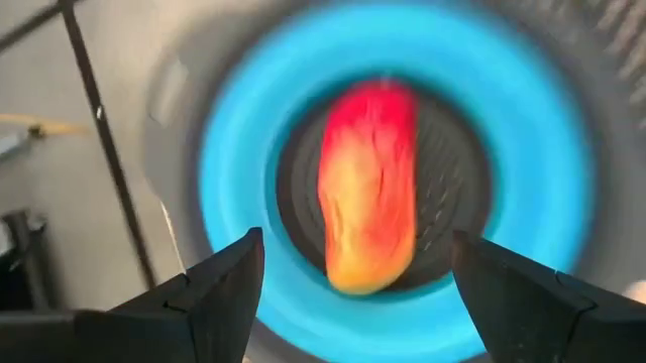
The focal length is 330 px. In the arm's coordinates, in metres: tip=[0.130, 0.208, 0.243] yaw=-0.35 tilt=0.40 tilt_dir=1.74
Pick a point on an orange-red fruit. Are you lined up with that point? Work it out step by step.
Orange-red fruit: at (368, 187)
Where the gripper would land: (371, 219)
Offset right in the image ≈ -0.001 m
Offset up in the image ≈ 0.018 m
Image right, in the arm's axes = (cos(yaw), sin(yaw)) = (cos(-0.35), sin(-0.35)) = (0.939, -0.343)
Image up, in the arm's axes = (-sin(yaw), cos(yaw)) = (0.343, 0.939)
Move = offset right × image right + offset up × image up = -0.001 × (0.939, -0.343) + 0.018 × (0.343, 0.939) = (0.005, 0.017) m
Target = tip + move = (0.130, 0.208) + (0.005, 0.017) = (0.135, 0.225) m
Distance to move = √(0.005² + 0.017²) = 0.018 m
Lined up (within 0.02 m)? 0.018 < 0.02, so yes
